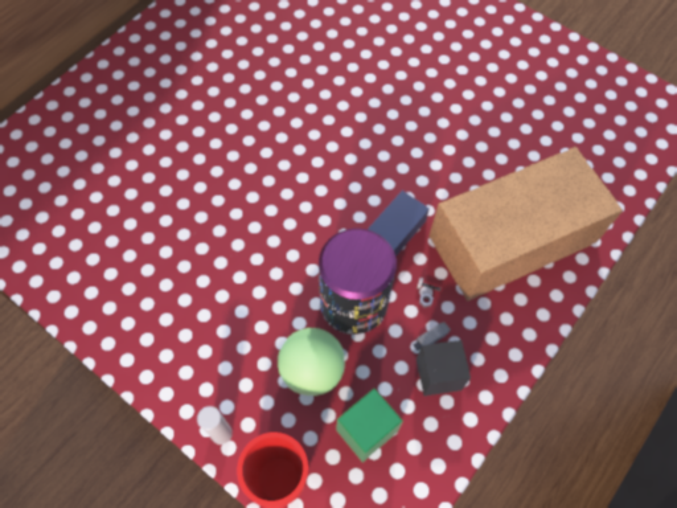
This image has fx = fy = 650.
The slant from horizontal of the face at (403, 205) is 0 deg.
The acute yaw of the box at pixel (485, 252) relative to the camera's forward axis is 64 deg.
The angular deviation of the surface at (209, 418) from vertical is 89 deg.
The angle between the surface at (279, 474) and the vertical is 90 deg.
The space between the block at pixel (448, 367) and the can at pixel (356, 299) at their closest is 5.4 cm.
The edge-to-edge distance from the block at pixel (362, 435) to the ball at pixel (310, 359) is 3.0 cm.
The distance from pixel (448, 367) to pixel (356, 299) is 11.7 cm.
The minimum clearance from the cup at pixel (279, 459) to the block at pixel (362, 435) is 4.3 cm.
